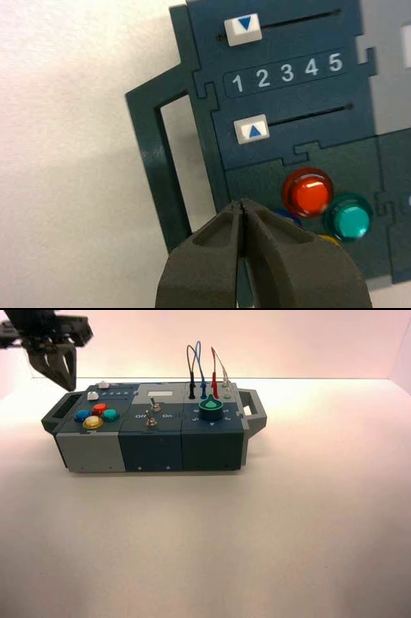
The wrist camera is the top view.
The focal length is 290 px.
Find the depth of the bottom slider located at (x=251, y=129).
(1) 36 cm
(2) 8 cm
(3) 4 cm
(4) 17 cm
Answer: 4
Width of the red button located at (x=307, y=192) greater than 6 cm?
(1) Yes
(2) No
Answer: 2
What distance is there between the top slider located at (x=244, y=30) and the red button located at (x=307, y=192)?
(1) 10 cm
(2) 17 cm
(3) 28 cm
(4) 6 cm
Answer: 1
